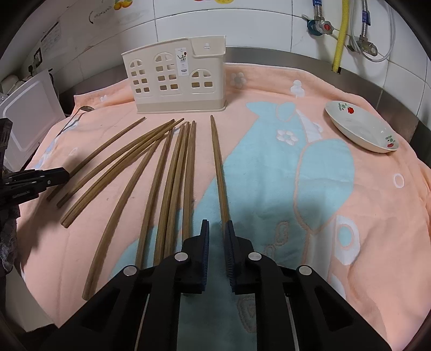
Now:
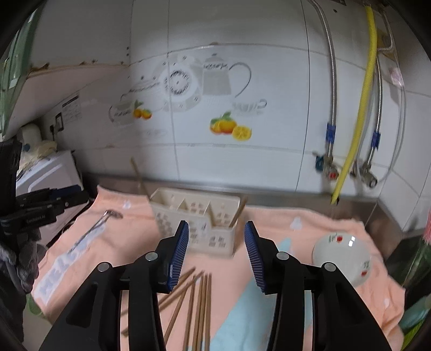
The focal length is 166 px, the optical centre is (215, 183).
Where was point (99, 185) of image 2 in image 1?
[76, 95]
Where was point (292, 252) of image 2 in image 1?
[299, 112]
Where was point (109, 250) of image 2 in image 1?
[77, 137]
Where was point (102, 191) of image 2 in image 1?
[79, 99]
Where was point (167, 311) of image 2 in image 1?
[128, 171]
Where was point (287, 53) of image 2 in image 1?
out of view
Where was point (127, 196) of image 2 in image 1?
[104, 90]
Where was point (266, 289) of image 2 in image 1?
on the gripper
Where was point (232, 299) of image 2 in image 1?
[228, 144]
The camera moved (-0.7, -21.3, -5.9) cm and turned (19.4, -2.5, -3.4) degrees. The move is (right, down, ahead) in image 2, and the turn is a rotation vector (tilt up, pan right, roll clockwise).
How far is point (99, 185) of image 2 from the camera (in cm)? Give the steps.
Same point in image 1: (76, 95)
Lens distortion: too large to triangulate
Depth ~ 55.2 cm
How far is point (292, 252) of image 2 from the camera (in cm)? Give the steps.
Same point in image 1: (299, 112)
Lens distortion: too large to triangulate
Depth ~ 37.1 cm
